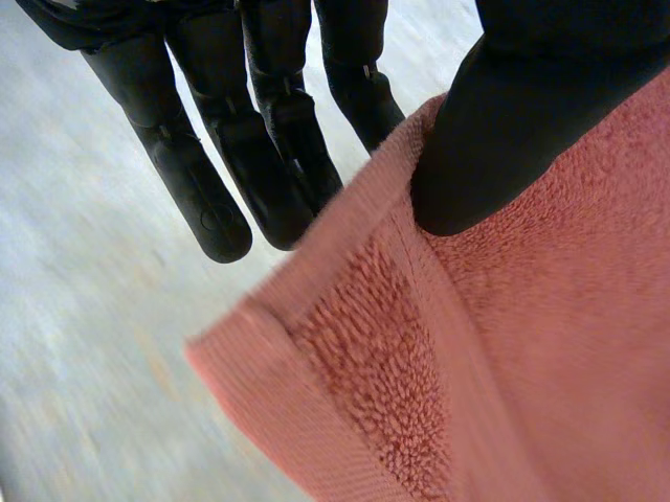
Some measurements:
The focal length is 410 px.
[request] Camera-to-spot at pixel (209, 265) range?
[reply] 614 mm
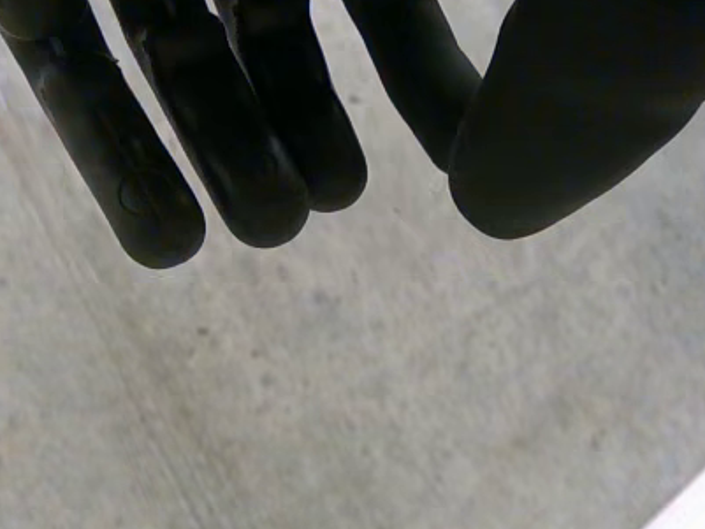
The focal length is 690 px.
[request] Camera-to-spot at pixel (479, 434) range?
[reply] 747 mm
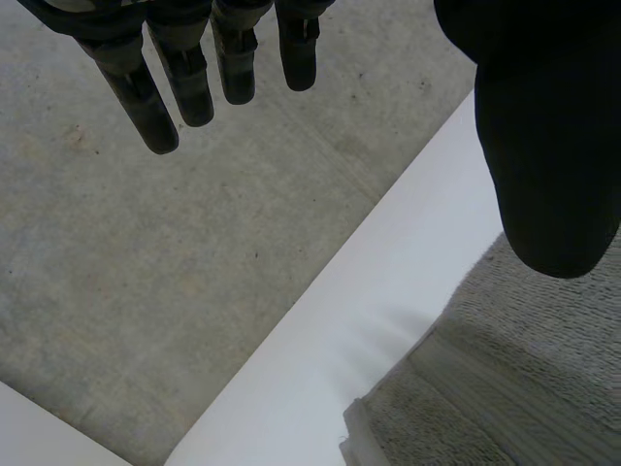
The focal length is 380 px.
[request] Camera-to-spot at pixel (301, 410) range?
[reply] 365 mm
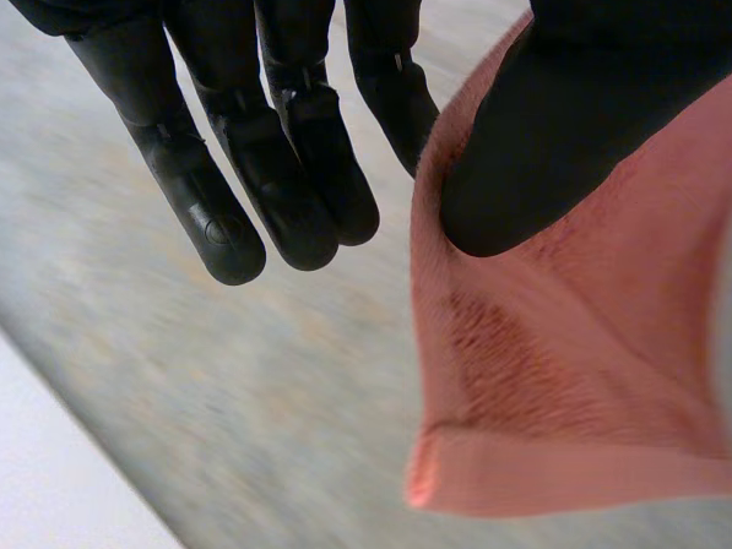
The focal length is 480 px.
[request] Camera-to-spot at pixel (118, 442) range?
[reply] 549 mm
